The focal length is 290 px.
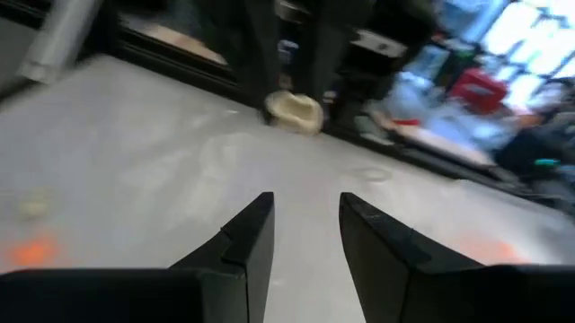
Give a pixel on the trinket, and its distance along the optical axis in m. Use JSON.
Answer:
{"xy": [295, 110], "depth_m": 0.124}

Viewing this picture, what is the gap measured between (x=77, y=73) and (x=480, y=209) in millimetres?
596

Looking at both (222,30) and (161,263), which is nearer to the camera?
(222,30)

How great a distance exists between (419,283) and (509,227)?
511 mm

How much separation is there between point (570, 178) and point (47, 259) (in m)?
3.901

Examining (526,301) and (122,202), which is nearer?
(526,301)

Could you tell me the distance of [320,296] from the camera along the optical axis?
236mm

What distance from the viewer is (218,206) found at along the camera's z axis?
0.269 metres

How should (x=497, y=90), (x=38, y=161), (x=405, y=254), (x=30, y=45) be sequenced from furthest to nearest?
1. (x=497, y=90)
2. (x=30, y=45)
3. (x=38, y=161)
4. (x=405, y=254)

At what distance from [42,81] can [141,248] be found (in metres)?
0.238

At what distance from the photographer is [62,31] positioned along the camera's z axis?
1.052 feet

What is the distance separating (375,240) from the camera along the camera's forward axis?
0.076 m

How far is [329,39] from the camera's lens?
14.2cm

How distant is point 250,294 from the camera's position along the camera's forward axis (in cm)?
6.2

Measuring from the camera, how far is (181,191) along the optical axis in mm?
266

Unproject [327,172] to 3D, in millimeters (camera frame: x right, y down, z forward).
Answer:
(55, 17, 380)

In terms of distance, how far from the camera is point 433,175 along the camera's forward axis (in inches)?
19.29

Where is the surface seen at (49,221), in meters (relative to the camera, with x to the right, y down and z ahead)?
(-0.164, 0.043, 0.202)
